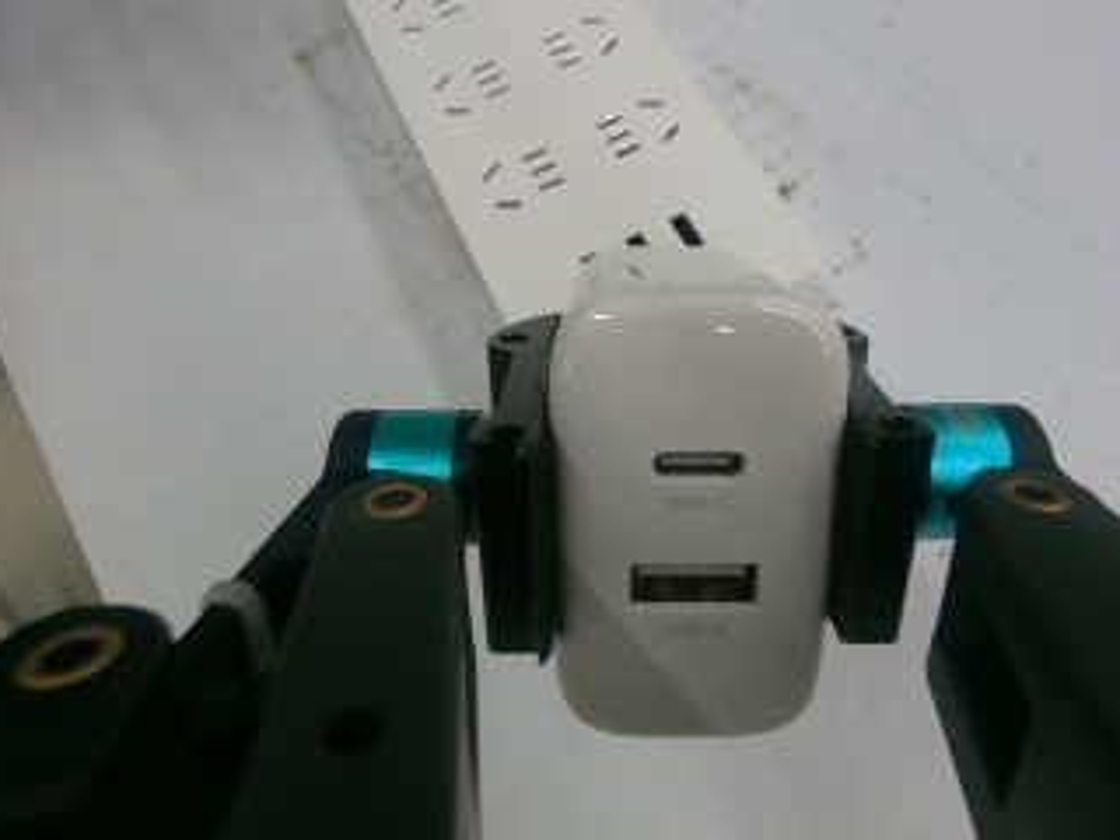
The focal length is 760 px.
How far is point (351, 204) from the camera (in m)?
0.264
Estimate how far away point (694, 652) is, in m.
0.094
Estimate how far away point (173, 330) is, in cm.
25.0
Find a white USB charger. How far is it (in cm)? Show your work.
Location: (698, 509)
Edge pixels: (561, 491), (831, 491)
Apparent size = 831 - 561 = 270 px
Real size ≈ 3.2 cm
Distance from the camera = focal length · real size / apparent size = 760 · 3.2 / 270 = 9.0 cm
